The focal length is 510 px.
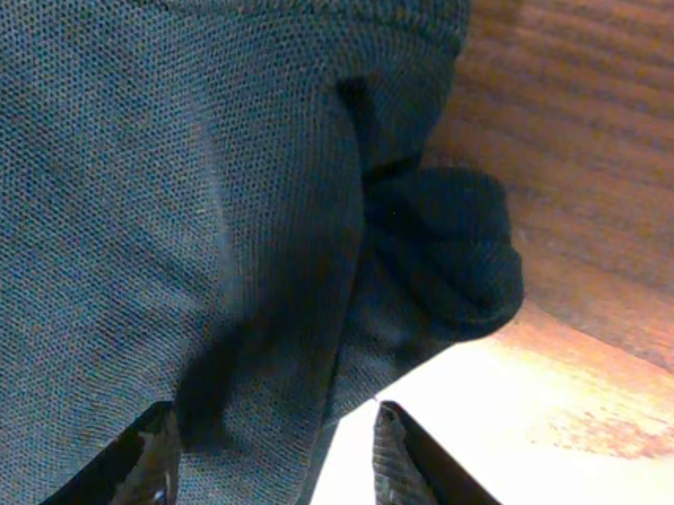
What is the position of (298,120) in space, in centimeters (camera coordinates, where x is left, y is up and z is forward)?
(0.6, 2.1, 8.1)

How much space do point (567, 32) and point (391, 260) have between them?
1.99 inches

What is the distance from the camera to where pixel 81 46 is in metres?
0.078

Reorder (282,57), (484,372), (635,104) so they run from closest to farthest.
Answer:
1. (282,57)
2. (635,104)
3. (484,372)

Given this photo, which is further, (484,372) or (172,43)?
(484,372)

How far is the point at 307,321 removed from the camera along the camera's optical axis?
0.097 m

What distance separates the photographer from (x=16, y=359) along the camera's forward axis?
0.098 meters

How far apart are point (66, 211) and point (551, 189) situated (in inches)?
3.63

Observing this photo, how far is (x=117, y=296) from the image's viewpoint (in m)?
0.097

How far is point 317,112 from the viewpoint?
8.1cm

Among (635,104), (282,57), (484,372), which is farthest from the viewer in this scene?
(484,372)

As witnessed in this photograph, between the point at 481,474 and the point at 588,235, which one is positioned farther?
the point at 481,474

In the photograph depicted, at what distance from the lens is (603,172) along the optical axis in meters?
0.101

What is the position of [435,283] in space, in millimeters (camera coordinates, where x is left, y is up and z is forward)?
(-17, -6, 95)

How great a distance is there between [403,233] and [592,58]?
4.5 cm

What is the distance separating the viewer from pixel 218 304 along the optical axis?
0.098 metres

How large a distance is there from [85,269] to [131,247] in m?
0.010

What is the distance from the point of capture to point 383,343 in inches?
3.99

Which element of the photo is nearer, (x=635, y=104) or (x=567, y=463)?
(x=635, y=104)

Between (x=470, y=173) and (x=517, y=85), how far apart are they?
1.9cm

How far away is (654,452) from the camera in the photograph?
11.7 cm

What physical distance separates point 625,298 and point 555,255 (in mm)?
16

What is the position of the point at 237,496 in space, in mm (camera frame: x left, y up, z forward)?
(21, -50, 103)
